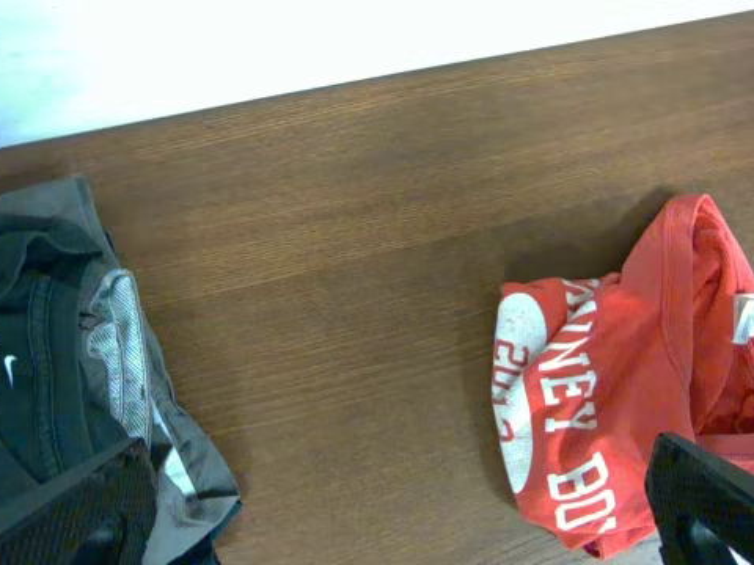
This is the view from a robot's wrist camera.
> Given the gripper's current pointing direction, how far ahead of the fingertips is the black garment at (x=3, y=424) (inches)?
5.8
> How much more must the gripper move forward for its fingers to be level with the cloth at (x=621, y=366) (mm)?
231
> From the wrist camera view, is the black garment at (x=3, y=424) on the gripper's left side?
Yep.
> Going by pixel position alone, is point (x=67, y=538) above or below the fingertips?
Below.
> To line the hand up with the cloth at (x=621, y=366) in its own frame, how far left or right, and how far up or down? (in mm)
155 right and 142 down
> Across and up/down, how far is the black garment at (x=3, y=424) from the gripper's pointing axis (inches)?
8.9 left and 4.9 down
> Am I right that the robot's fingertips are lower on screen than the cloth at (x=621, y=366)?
Yep.
